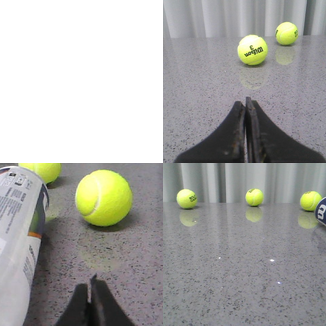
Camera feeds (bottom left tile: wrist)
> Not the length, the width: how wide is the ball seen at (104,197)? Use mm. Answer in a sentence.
The true width of the ball seen at (104,197) is 67 mm.
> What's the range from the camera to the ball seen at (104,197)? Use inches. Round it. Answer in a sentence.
Relative to the camera, the ball seen at (104,197) sits at a depth of 13 in.
